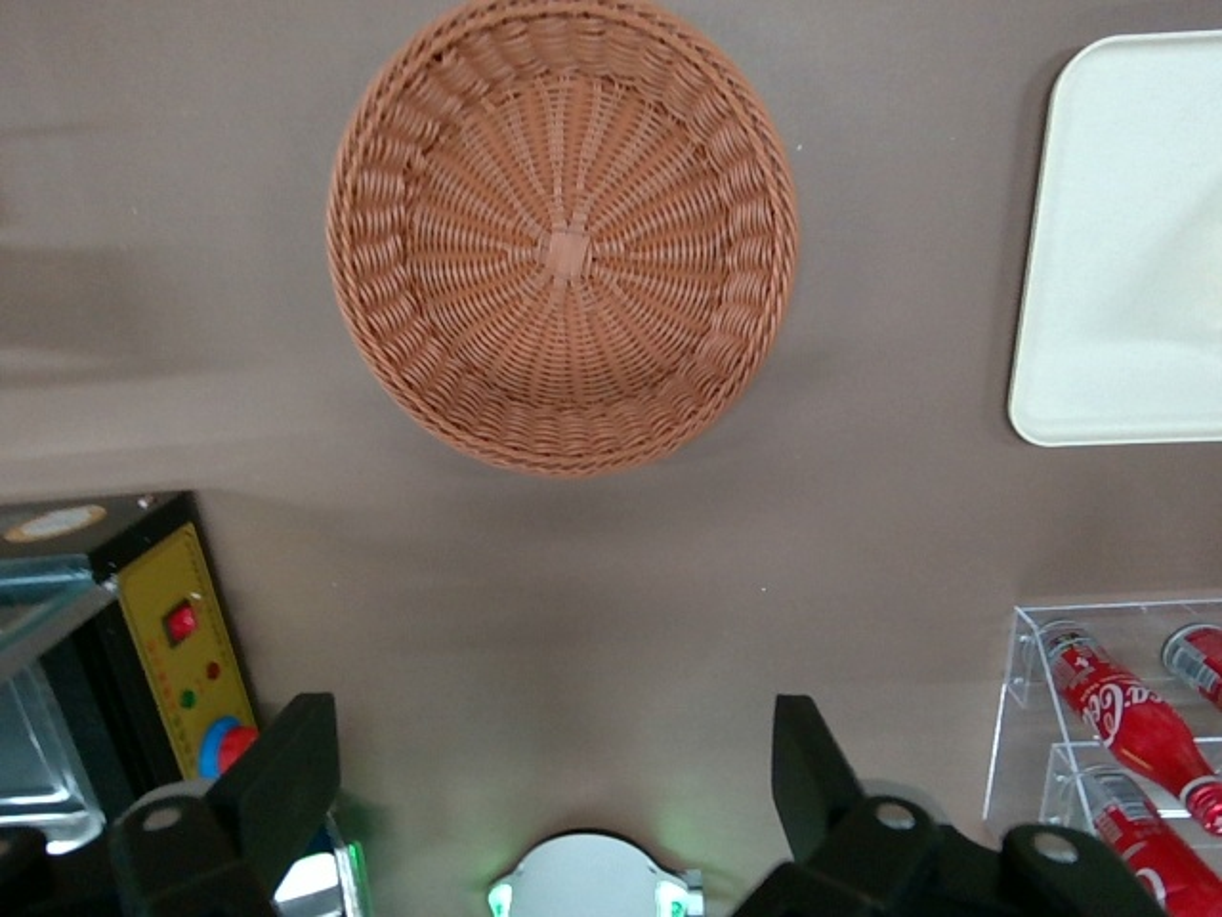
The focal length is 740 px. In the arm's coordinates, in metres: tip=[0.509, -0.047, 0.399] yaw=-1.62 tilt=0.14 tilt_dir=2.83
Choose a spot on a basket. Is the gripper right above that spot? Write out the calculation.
Basket: at (562, 234)
Where the gripper would land: (615, 380)
Error right in the picture ≈ -0.036 m
Error up in the picture ≈ 0.099 m
Picture right, in the arm's axes = (cos(yaw), sin(yaw)) = (cos(-1.62), sin(-1.62)) = (-0.049, -0.999)
Picture up, in the arm's axes = (-sin(yaw), cos(yaw)) = (0.999, -0.049)
Move = error right * picture right + error up * picture up = -0.036 * (-0.049, -0.999) + 0.099 * (0.999, -0.049) = (0.101, 0.031) m
Goal = tip + move = (0.509, -0.047) + (0.101, 0.031) = (0.610, -0.016) m
Distance to move = sqrt(0.101^2 + 0.031^2) = 0.106 m
Lined up (within 0.02 m)? 0.106 >= 0.02, so no
